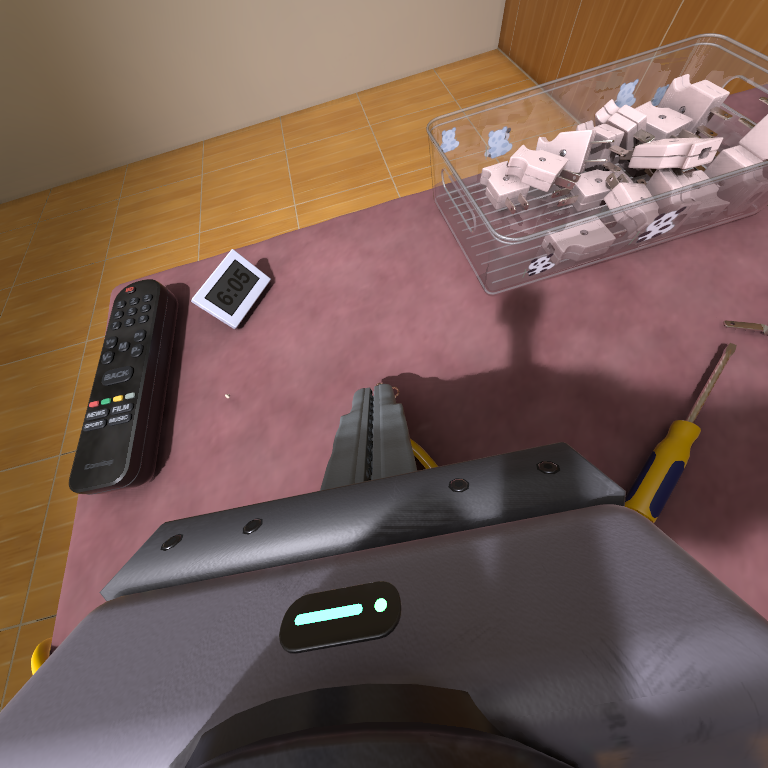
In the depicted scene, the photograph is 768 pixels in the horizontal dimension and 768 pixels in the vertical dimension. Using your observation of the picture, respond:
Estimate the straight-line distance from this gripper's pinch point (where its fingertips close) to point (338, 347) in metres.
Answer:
0.076

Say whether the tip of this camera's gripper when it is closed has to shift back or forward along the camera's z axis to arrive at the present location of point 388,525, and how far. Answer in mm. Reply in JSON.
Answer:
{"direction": "back", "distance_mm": 126}

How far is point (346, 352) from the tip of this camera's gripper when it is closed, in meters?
0.069

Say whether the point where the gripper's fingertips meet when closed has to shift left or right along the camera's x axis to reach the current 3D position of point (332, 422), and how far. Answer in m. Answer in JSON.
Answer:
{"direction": "left", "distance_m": 0.034}

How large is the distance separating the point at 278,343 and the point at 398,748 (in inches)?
9.88

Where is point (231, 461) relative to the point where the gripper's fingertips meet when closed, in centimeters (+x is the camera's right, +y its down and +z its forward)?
(-11.0, 4.6, 2.6)

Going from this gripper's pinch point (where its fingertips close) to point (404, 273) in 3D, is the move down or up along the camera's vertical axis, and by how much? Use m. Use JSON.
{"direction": "up", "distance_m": 0.115}

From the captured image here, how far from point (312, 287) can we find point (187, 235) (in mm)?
1252

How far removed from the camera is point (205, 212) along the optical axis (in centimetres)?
118.8

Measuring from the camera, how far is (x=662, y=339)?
0.677 ft

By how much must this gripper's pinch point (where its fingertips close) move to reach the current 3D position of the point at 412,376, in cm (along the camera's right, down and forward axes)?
(2.7, -1.8, 3.4)

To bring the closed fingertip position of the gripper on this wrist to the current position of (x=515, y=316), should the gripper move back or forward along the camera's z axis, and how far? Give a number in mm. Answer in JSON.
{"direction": "forward", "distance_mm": 44}

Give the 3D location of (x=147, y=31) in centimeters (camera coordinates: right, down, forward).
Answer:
(-92.6, -138.0, 109.8)

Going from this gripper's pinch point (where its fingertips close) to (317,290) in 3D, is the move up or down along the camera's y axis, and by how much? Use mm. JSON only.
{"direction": "up", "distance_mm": 101}

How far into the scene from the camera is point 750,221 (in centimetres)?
23.6

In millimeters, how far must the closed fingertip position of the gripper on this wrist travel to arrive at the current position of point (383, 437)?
71

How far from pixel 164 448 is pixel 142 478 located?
2.6 centimetres

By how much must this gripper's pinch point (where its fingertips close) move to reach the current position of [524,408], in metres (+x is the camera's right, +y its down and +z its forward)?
(0.105, 0.005, 0.014)

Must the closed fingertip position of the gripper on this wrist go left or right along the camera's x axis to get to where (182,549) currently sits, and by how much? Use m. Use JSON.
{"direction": "left", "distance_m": 0.042}

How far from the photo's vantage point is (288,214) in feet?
3.661
